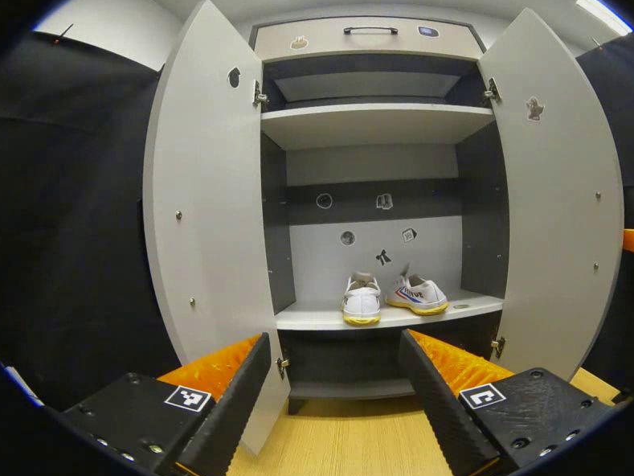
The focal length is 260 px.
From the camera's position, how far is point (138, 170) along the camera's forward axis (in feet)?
2.51

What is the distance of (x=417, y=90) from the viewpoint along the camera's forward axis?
1.750ft

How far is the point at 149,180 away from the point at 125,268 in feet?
2.57

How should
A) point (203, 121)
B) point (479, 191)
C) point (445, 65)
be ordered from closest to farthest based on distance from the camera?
point (203, 121)
point (445, 65)
point (479, 191)

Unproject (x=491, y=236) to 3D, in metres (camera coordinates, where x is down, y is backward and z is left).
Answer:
(0.002, -0.455, -0.368)

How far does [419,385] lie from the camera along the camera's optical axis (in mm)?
101

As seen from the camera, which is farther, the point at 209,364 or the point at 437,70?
the point at 437,70

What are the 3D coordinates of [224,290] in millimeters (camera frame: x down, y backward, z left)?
(72, -290, 112)

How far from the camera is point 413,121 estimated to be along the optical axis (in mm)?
434

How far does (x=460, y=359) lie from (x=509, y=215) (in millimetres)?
414

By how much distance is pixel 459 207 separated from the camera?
2.038ft

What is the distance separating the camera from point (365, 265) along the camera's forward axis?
67.1 cm

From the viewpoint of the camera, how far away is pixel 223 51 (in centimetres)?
24.5

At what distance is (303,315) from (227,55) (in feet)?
1.76

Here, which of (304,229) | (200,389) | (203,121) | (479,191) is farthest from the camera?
(304,229)

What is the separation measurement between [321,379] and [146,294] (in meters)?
0.71

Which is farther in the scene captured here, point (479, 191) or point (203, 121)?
point (479, 191)

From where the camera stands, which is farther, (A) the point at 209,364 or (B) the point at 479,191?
(B) the point at 479,191

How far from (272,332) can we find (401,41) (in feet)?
2.22

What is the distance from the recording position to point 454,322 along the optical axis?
23.78 inches

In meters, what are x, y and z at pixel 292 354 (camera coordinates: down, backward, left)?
(0.347, -0.609, 0.071)

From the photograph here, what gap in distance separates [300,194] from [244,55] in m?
0.42

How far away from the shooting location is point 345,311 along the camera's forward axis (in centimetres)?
42.0
